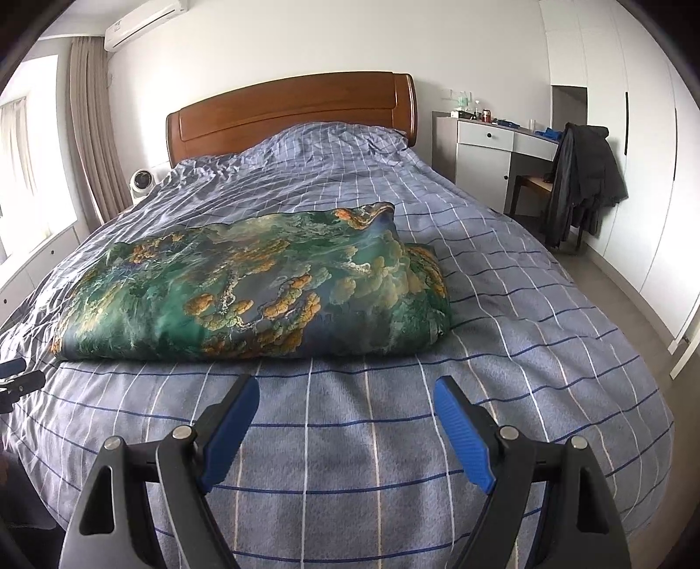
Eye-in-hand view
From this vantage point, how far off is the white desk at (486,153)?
53.7 in.
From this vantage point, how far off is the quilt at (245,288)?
10.2 in.
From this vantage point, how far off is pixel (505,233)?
16.3 in.
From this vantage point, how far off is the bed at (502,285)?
12.4 in.
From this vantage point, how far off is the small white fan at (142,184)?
70.5 in.
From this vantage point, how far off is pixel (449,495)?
5.4 in.
